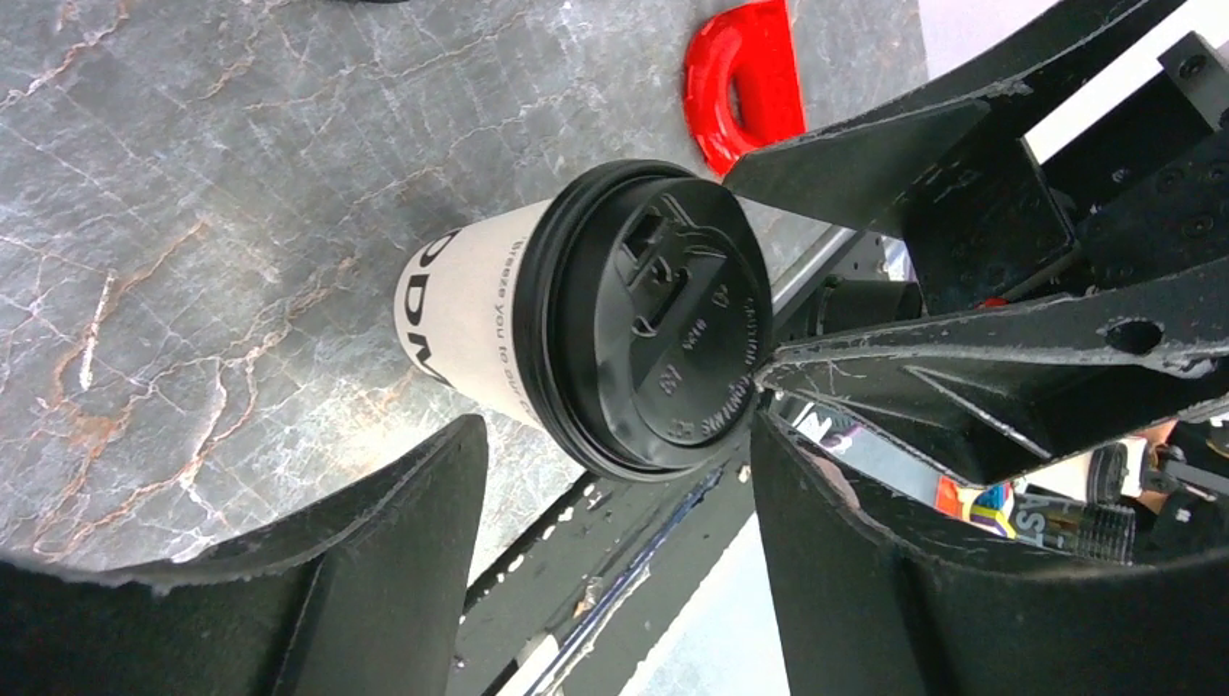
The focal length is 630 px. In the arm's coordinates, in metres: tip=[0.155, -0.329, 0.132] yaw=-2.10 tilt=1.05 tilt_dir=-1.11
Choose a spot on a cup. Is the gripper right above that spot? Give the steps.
Cup: pixel (581, 308)
Where the gripper would land: (594, 423)
Error right in the picture ≈ -0.004 m
Error up in the picture ≈ 0.027 m
Picture right, in the arm's axes = (cos(yaw), sin(yaw)) = (cos(-2.10), sin(-2.10)) = (-0.505, -0.863)
Picture up, in the arm's axes = (-sin(yaw), cos(yaw)) = (0.863, -0.505)
Move = error right * picture right + error up * picture up = -0.004 * (-0.505, -0.863) + 0.027 * (0.863, -0.505) = (0.025, -0.010) m
New position = tip + move = (0.155, -0.329) + (0.025, -0.010) = (0.180, -0.339) m
Distance to move = sqrt(0.025^2 + (-0.010)^2) = 0.027 m
Lined up (within 0.02 m)? 0.027 >= 0.02, so no
